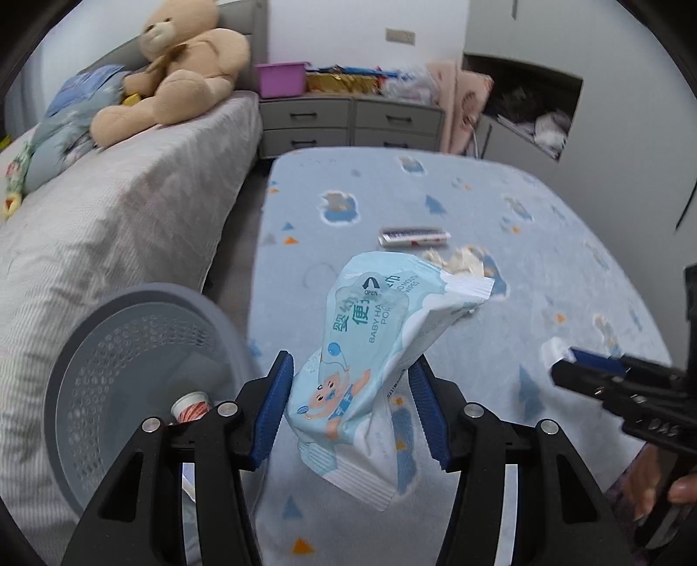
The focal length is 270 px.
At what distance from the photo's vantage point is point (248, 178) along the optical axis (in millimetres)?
1296

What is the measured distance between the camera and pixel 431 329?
3.65 inches

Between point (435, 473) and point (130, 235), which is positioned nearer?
point (435, 473)

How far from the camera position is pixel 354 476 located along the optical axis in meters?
0.080

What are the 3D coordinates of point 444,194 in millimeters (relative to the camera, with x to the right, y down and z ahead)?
(160, -174, 411)

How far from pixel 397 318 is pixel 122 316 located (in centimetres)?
29.4

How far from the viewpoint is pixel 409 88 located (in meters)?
1.025

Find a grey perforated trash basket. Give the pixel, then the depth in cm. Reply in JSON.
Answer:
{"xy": [131, 374], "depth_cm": 25.0}

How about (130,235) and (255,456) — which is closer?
(255,456)

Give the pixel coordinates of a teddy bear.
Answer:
(174, 73)

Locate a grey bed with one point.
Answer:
(109, 226)

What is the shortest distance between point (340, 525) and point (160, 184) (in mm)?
631

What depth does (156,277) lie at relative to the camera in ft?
1.402

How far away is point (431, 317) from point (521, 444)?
0.178ft

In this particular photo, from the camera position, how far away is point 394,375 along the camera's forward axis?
3.40 inches

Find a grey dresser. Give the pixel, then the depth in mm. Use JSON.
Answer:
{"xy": [349, 124], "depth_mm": 1132}

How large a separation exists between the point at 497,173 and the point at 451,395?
0.640 metres

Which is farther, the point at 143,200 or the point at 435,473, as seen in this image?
the point at 143,200

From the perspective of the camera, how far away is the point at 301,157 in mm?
473

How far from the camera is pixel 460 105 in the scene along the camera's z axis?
114.9 centimetres

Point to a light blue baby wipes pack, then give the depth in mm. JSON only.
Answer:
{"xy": [378, 344], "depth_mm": 91}

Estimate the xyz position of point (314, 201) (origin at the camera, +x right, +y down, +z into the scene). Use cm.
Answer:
(-5.1, -13.7, 36.4)

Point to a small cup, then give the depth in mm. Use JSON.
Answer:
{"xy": [191, 405], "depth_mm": 329}
